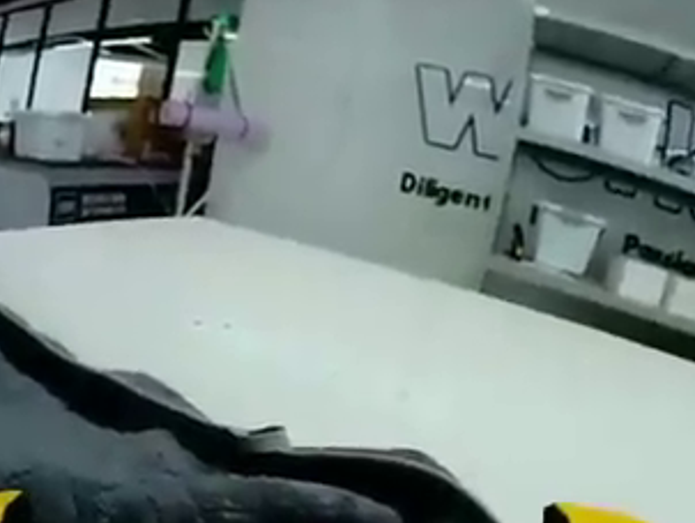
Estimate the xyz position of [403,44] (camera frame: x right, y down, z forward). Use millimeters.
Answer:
(354, -1241, 2620)

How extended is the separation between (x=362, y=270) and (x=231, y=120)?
178.2 centimetres

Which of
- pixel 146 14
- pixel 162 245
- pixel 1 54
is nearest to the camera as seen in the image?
pixel 162 245

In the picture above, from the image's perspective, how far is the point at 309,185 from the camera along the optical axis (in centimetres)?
284.2

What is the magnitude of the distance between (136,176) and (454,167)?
1.725 metres

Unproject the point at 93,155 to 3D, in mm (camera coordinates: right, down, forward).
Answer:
(-1337, -587, 2320)

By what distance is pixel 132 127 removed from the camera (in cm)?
265.9

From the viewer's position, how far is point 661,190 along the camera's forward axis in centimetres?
226.2

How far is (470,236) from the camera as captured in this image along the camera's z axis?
2.655m

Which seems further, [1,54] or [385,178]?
[1,54]

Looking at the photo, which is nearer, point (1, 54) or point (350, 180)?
point (350, 180)

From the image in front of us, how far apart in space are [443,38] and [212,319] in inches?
99.65

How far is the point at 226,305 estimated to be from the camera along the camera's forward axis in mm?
589

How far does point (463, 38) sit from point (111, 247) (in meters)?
2.417

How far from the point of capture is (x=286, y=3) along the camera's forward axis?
2684 mm

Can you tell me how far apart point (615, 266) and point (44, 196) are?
2697 mm

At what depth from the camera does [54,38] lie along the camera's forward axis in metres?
4.301

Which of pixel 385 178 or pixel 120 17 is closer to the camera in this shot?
pixel 385 178

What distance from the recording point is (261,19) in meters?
2.741

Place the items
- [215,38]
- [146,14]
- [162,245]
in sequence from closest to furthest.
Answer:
1. [162,245]
2. [215,38]
3. [146,14]

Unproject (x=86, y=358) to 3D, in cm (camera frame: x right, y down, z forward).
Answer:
(-21.9, 8.1, 36.6)

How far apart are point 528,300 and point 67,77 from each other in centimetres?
475.1

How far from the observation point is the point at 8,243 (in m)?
0.635
